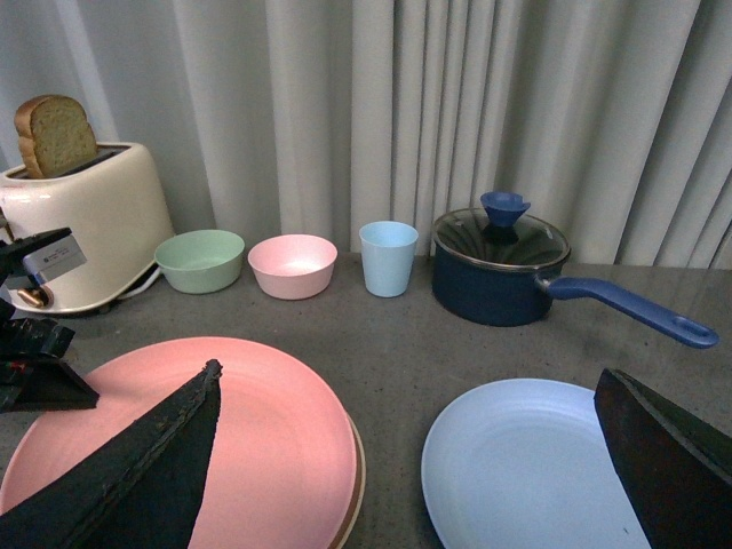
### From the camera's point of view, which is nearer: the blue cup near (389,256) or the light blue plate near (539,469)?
That would be the light blue plate.

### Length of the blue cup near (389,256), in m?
Approximately 0.105 m.

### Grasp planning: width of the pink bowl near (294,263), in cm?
Approximately 10.8 cm.

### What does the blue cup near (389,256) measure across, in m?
It's about 0.065 m across.

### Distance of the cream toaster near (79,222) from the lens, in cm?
Looks like 49.7 cm.

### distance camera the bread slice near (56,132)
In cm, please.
52.4 cm or so.

